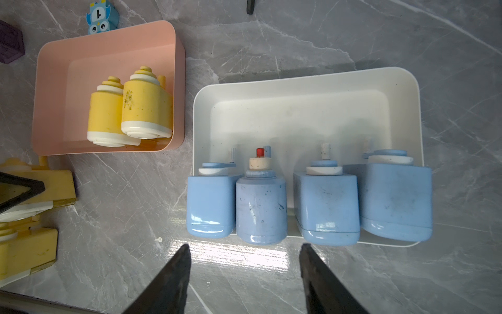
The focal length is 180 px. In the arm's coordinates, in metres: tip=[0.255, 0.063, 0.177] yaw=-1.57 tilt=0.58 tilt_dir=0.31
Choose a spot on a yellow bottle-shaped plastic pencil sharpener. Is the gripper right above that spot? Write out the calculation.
Yellow bottle-shaped plastic pencil sharpener: at (147, 108)
Spot straight below the gripper: (262, 217)
Gap right in the picture: about -0.142 m
Gap up in the picture: about 0.112 m
Picture right, in the arm's axes = (cos(yaw), sin(yaw)) = (cos(-1.57), sin(-1.57)) = (0.001, -1.000)
Picture up, in the arm's axes = (-sin(yaw), cos(yaw)) = (1.000, 0.001)
Move = gap right * picture right + gap up * picture up = -0.142 * (0.001, -1.000) + 0.112 * (1.000, 0.001) = (0.112, 0.142) m
Goal = tip + move = (0.255, 0.063) + (0.112, 0.142) = (0.367, 0.205) m
Distance to move = sqrt(0.112^2 + 0.142^2) = 0.181 m
Lined up (within 0.02 m)? 0.181 >= 0.02, so no
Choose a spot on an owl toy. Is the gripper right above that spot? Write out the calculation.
Owl toy: at (103, 15)
Spot straight below the gripper: (262, 217)
Gap right in the picture: about -0.296 m
Gap up in the picture: about 0.301 m
Picture right, in the arm's axes = (cos(yaw), sin(yaw)) = (cos(-1.57), sin(-1.57)) = (0.001, -1.000)
Picture up, in the arm's axes = (-sin(yaw), cos(yaw)) = (1.000, 0.001)
Move = gap right * picture right + gap up * picture up = -0.296 * (0.001, -1.000) + 0.301 * (1.000, 0.001) = (0.301, 0.296) m
Goal = tip + move = (0.255, 0.063) + (0.301, 0.296) = (0.556, 0.359) m
Distance to move = sqrt(0.301^2 + 0.296^2) = 0.422 m
Lined up (within 0.02 m)? 0.422 >= 0.02, so no
